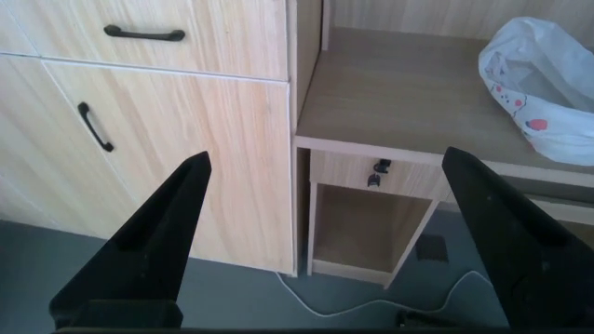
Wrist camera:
The depth of the point at [590, 163] is 519 mm.
Relative to the camera, the point at [21, 212] sits at a depth of 1091 mm.
The point at [138, 58] sits 509 mm from the camera.
Of the two, the point at [377, 246] and the point at [279, 39], the farther is the point at [377, 246].
From the lens, the point at [53, 153] is about 761 mm away.
The camera depth at the point at [211, 273] is 1128 mm.
From the point at [138, 58] to the point at [21, 212] it is 1001 mm.
